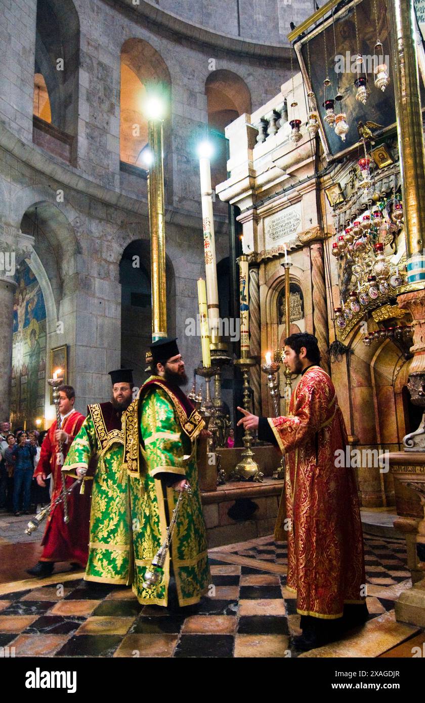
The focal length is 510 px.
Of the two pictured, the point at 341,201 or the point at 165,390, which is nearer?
the point at 165,390

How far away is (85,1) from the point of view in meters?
12.0

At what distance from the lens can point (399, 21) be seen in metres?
3.67

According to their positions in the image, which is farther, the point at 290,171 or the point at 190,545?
the point at 290,171

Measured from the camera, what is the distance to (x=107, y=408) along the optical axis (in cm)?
438

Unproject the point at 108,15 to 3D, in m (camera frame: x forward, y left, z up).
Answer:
(12.48, 2.54, 8.21)

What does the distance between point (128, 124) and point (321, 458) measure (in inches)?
709

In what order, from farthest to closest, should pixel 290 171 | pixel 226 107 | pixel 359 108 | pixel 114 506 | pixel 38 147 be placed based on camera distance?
1. pixel 226 107
2. pixel 38 147
3. pixel 290 171
4. pixel 359 108
5. pixel 114 506

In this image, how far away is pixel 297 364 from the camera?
10.4 ft

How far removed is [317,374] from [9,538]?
490cm

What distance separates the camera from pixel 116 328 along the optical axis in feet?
38.5

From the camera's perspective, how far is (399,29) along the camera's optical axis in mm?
3660

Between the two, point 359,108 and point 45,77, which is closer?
point 359,108

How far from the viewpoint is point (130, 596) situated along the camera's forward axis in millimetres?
3721

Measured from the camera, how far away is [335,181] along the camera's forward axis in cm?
775

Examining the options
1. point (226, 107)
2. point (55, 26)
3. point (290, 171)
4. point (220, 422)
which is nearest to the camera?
point (220, 422)

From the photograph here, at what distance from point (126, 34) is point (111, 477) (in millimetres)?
12630

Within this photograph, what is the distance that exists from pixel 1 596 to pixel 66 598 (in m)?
0.47

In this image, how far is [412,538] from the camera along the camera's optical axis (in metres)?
3.13

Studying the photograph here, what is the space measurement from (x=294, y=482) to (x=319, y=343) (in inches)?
191

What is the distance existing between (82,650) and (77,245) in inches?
380

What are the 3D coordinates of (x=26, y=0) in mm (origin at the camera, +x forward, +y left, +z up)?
(10695, 3910, 7359)

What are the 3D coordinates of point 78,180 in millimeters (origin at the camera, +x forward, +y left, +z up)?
(11016, 2902, 3699)
